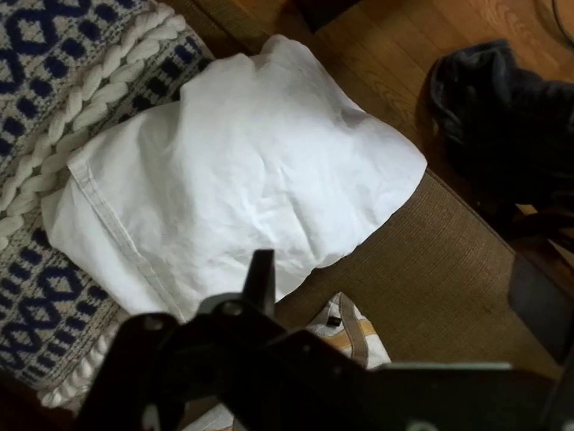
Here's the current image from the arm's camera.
### How far off is point [405, 284] from whoever took this picture in centimetres? Return JSON.
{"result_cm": 55.9}

### How far off is point [473, 205] from whoever took this picture in centimetres? Return JSON.
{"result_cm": 99.5}

### How far off is point [251, 113] from whoever took this picture in centimetres? Return JSON.
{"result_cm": 38.4}

### How far off is point [291, 169] from whoever took this picture in centimetres? Return JSON.
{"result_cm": 40.7}

### How far off is point [24, 101] from whoever took this picture in centimetres? Return JSON.
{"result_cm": 38.2}

### How far off is point [479, 312] from whoever took this picture in centimetres? Return JSON.
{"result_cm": 56.8}

### Is point [105, 194] nearer than 90 centimeters to the camera or not? Return JSON.
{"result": true}

### How far off is point [251, 113] from point [291, 169] in centimetres? Return JSON.
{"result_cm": 6.2}

